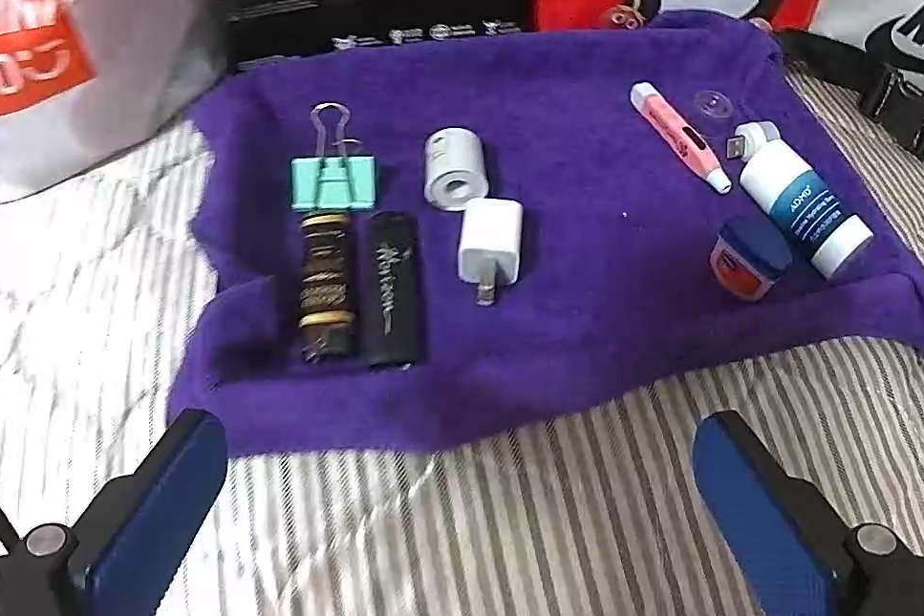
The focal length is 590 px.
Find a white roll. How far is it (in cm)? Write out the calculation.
Position in the image: (456, 167)
Edge pixels: (456, 127), (456, 210)
Size in the image = 210 − 127 = 83 px
Physical size ≈ 4.2 cm
Depth = focal length × physical size / size in the image = 590 × 4.2 / 83 = 29.9 cm
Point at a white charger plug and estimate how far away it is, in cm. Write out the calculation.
Position in the image: (489, 245)
Edge pixels: (484, 304), (493, 199)
Size in the image = √((493 − 484)² + (304 − 199)²) = 105 px
Physical size ≈ 4.7 cm
Depth = focal length × physical size / size in the image = 590 × 4.7 / 105 = 26.4 cm
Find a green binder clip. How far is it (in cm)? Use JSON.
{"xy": [332, 180], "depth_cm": 29.3}
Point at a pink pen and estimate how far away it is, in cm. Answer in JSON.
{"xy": [680, 137], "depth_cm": 31.1}
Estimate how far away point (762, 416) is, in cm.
23.1
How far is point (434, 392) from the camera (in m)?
0.207
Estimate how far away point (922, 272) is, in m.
0.228
